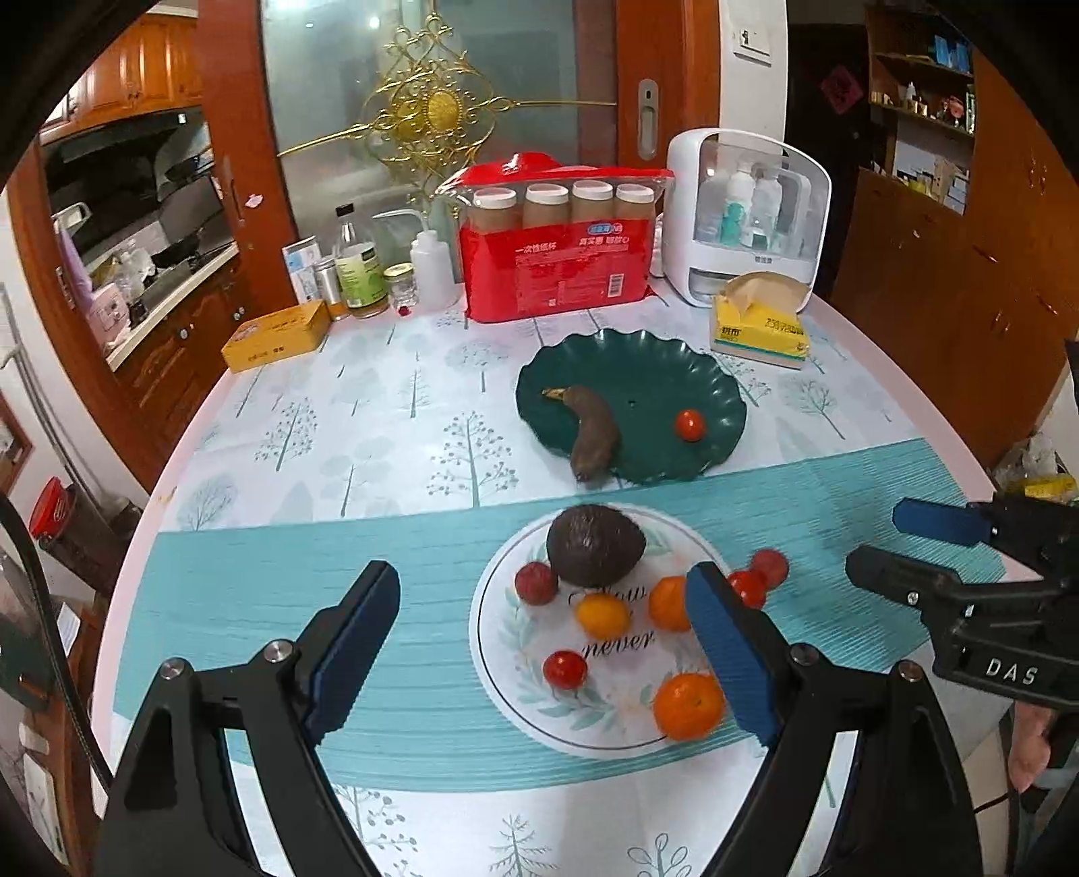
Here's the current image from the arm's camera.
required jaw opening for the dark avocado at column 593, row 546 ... 0.063m.
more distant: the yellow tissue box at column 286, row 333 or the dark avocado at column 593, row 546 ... The yellow tissue box.
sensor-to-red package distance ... 0.529m.
